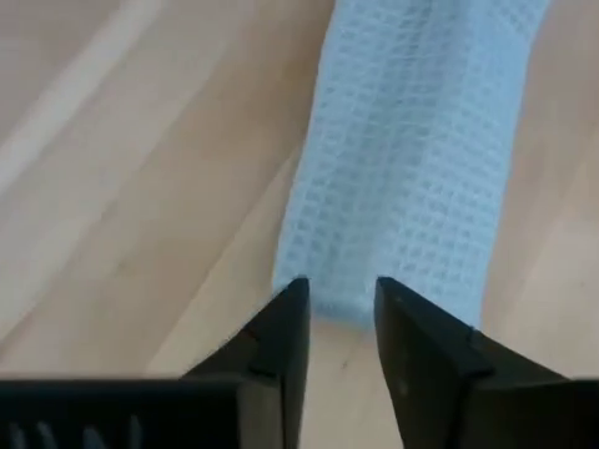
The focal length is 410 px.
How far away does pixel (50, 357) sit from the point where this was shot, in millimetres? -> About 149mm from the camera.
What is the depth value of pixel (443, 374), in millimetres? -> I'd estimate 61mm.
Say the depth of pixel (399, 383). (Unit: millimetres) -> 80mm.
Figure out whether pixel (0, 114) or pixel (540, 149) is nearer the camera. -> pixel (0, 114)
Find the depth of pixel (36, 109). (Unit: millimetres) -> Somewhere near 153mm.
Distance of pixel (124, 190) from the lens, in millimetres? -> About 160mm from the camera.
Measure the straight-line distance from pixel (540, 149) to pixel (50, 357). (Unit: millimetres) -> I'd say 253mm.
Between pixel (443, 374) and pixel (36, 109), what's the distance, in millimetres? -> Estimated: 166mm.
